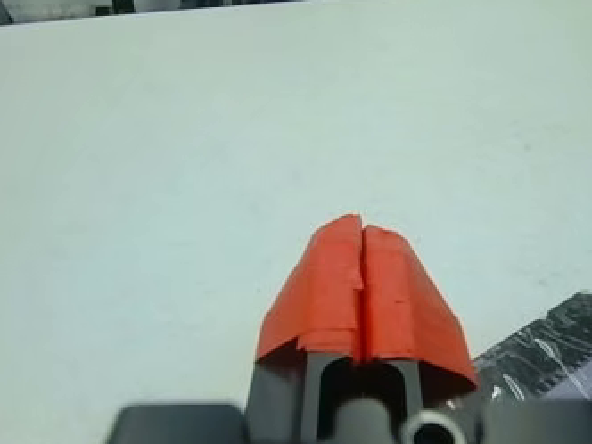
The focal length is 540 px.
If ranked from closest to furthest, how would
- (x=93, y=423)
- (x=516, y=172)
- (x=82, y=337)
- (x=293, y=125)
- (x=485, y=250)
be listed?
(x=93, y=423) < (x=82, y=337) < (x=485, y=250) < (x=516, y=172) < (x=293, y=125)

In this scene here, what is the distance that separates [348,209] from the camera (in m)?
0.254

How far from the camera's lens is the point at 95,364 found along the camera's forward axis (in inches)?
6.70

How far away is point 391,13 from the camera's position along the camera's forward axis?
68.7cm

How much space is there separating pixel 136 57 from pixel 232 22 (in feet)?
0.557

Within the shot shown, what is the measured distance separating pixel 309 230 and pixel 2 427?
132 millimetres

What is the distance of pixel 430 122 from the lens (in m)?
0.358

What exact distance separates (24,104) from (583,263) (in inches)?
14.06

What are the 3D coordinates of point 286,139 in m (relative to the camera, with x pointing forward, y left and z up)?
(0.331, 0.005, 0.048)

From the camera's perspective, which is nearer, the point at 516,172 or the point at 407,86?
the point at 516,172

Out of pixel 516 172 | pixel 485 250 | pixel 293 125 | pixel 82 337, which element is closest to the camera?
pixel 82 337

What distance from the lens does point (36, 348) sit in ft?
0.582

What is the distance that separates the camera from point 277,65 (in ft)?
1.561

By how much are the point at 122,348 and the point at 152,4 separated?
411.5 cm

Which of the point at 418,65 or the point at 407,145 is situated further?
the point at 418,65

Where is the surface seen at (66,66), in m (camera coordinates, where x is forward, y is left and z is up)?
(0.465, 0.178, 0.120)

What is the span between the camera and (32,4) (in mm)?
3767

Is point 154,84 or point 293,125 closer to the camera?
point 293,125

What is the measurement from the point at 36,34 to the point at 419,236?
482mm

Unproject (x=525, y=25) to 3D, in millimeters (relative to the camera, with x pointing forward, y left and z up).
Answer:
(643, -274, 234)

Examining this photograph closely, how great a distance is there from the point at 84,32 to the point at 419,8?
0.403 m

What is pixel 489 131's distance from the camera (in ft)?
1.126

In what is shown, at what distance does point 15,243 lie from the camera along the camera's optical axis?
23.4cm
